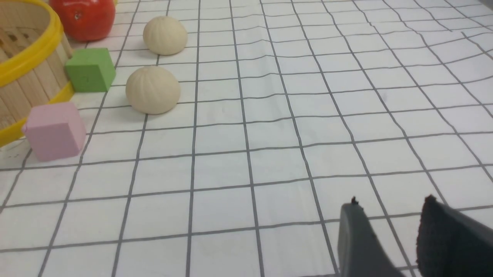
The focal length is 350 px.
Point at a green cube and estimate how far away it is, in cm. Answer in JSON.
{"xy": [89, 67], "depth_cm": 36.2}
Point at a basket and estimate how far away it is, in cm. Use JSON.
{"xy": [35, 46], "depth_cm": 32.0}
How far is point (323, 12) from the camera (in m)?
0.517
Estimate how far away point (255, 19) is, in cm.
50.3
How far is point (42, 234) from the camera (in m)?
0.255
